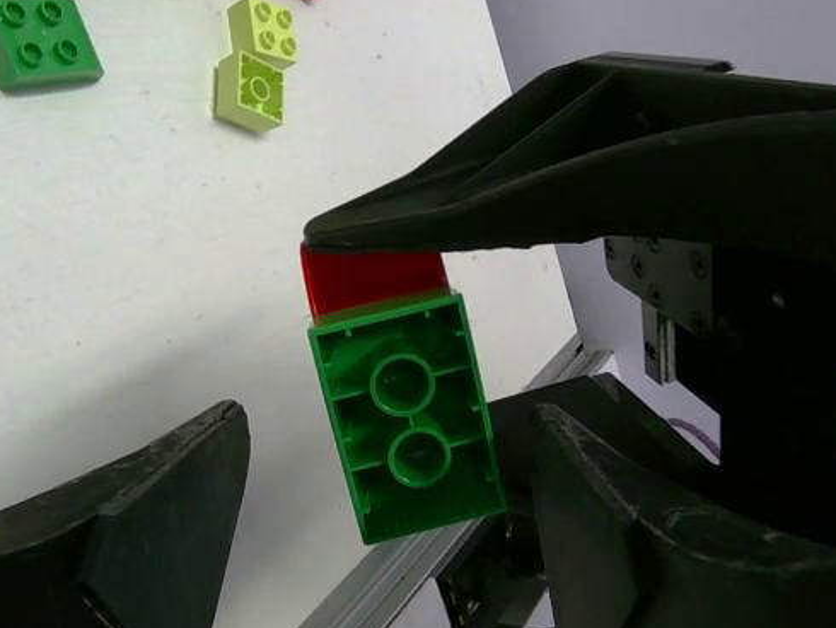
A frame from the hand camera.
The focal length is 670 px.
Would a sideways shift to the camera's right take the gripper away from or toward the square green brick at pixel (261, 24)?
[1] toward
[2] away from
2
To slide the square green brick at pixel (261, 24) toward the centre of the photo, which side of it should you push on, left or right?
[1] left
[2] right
1
